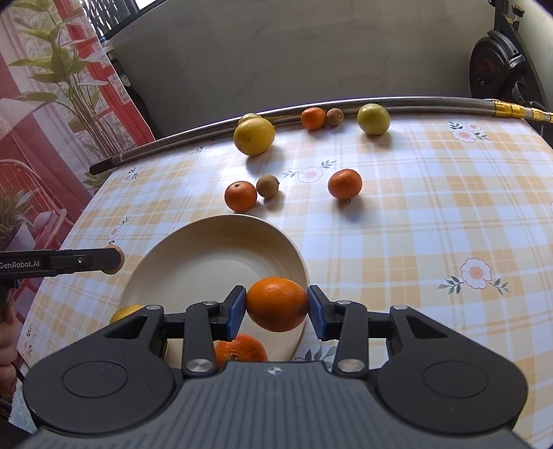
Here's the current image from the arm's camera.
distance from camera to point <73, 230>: 436 mm
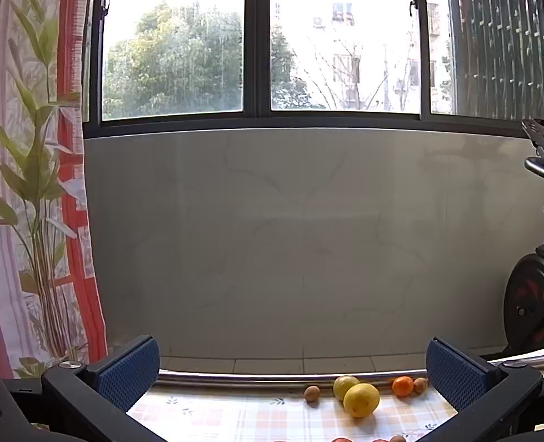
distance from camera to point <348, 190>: 1641 mm
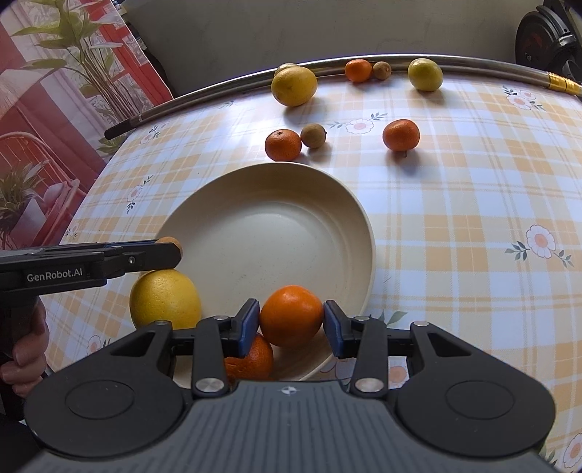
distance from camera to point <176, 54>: 1256 mm
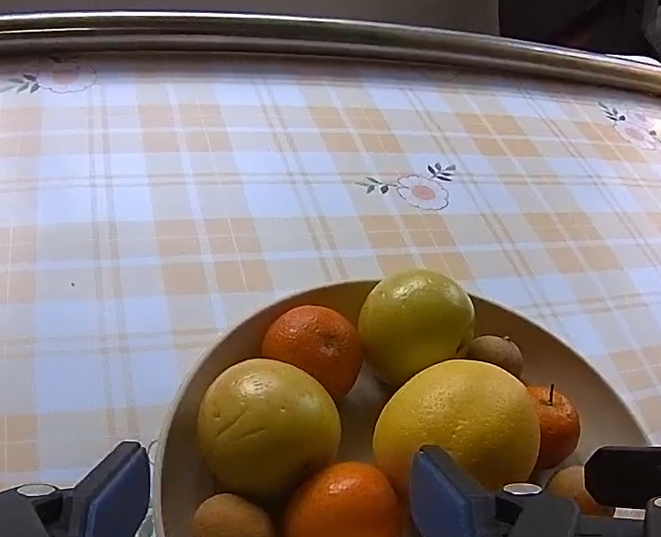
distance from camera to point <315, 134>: 409 mm
